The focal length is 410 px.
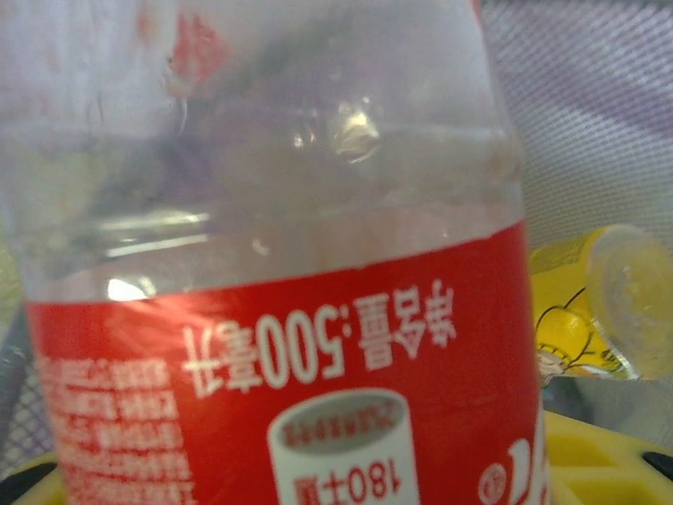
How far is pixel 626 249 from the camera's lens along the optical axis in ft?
0.58

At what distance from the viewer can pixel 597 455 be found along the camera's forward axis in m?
0.06

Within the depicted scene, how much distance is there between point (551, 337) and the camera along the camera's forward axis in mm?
182

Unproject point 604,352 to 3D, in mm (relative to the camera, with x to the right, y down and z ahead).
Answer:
(111, 42, 170)

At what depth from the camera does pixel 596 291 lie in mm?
169

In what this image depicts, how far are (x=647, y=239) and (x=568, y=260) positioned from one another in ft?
0.13

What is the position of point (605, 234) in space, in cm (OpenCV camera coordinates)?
(11.6, -0.8, 17.7)

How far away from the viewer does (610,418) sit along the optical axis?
276 millimetres

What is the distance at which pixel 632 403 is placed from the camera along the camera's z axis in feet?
0.83

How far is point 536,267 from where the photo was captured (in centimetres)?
19.2

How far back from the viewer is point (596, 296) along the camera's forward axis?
16.9 centimetres

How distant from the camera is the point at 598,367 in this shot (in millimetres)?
174

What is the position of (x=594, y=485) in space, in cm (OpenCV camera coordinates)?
(3.5, 3.2, 5.5)
